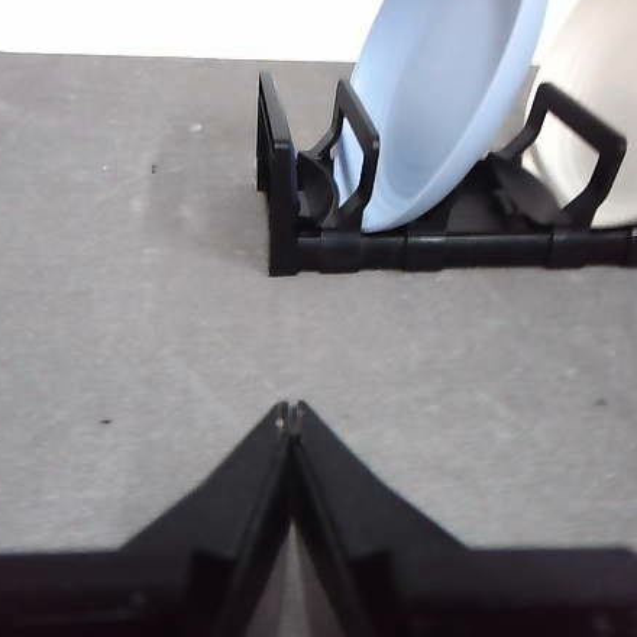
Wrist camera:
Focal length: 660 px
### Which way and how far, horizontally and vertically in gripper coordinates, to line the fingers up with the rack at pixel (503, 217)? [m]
right: 0.138 meters; down: 0.035 meters

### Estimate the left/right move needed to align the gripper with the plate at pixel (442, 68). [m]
right: 0.089 meters

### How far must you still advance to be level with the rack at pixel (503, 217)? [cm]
~31.4 centimeters

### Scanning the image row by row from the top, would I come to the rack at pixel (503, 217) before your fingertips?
yes

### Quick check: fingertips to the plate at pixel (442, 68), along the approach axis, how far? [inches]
~12.1 inches

